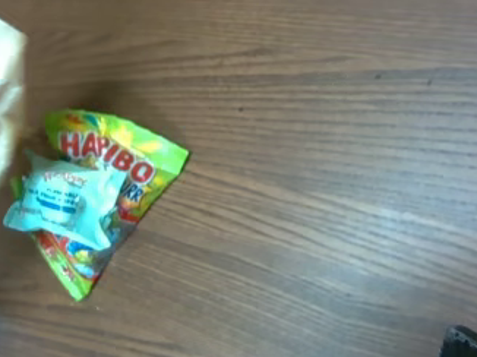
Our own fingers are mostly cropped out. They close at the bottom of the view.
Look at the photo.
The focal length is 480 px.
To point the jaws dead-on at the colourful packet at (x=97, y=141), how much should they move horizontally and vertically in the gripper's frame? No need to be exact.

You'd move 10 centimetres to the left and 9 centimetres down.

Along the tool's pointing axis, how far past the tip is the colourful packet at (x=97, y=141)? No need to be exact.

Around 35 centimetres to go.

